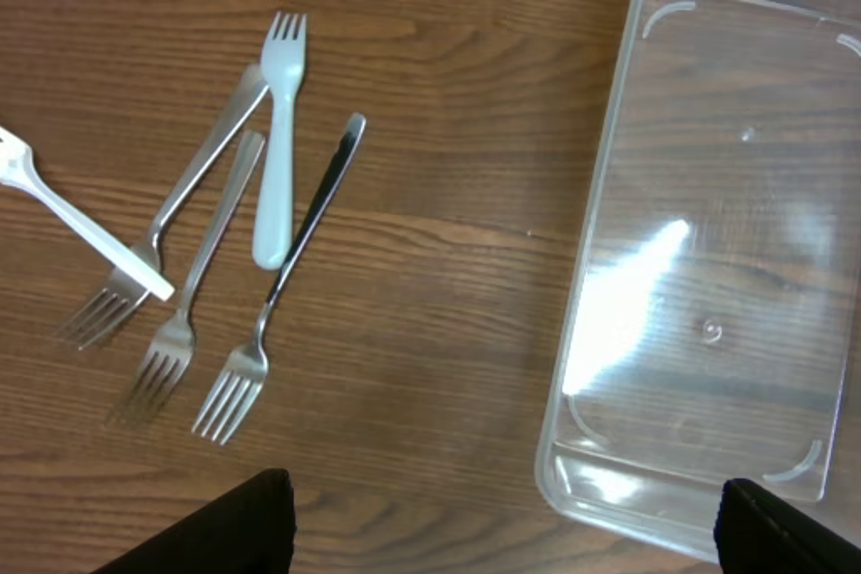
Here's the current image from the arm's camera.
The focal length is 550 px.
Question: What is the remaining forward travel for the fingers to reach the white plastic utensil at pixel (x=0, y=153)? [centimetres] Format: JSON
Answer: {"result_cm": 24.9}

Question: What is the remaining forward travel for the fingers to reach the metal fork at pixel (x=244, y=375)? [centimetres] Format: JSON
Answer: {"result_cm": 18.7}

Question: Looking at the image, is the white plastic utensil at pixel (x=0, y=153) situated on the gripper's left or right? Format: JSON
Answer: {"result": "left"}

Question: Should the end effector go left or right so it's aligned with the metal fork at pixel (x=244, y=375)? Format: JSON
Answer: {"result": "left"}

